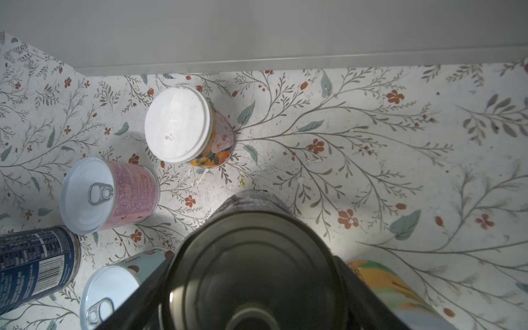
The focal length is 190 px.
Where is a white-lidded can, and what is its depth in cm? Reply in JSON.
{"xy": [114, 282], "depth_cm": 17.2}
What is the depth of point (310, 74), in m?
0.214
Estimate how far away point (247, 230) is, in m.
0.075
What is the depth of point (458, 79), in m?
0.178
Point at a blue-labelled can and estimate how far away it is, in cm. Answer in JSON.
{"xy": [39, 253], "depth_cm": 22.4}
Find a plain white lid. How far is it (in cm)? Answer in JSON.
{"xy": [178, 126], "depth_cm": 16.1}
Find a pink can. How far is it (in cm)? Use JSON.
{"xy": [110, 191], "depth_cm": 18.7}
